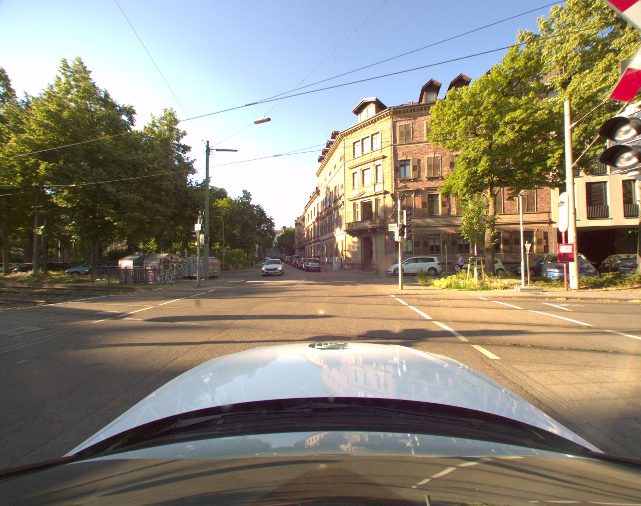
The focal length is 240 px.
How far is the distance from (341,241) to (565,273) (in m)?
21.5

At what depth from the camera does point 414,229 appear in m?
24.2

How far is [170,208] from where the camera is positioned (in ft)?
64.1

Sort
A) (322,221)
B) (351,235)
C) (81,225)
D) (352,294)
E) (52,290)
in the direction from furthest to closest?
(322,221) > (351,235) > (81,225) > (52,290) > (352,294)

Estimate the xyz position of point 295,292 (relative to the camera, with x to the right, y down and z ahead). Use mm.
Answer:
(-1299, 1784, 10625)

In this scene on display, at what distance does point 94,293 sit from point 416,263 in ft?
70.7

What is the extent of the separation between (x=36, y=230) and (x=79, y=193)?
30.0 ft

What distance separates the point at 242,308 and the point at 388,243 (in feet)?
66.4

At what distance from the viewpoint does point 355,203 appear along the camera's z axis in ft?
92.9

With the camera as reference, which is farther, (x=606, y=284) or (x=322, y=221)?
(x=322, y=221)

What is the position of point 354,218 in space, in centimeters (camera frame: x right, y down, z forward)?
(345, -393, 2846)

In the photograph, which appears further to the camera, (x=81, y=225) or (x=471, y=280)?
(x=81, y=225)

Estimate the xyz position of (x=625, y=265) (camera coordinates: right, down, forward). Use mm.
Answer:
(14517, 679, 11584)

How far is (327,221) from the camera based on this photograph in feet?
125

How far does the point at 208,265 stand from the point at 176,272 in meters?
2.67

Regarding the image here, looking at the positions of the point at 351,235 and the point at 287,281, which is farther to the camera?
the point at 351,235

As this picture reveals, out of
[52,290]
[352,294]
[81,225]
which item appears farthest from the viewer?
[81,225]

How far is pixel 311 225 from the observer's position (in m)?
50.4

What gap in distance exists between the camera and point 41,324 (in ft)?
18.6

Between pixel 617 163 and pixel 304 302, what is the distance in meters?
7.38

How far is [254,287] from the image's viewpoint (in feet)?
41.5

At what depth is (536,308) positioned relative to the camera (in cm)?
673

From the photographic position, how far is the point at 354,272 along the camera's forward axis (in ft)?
86.1
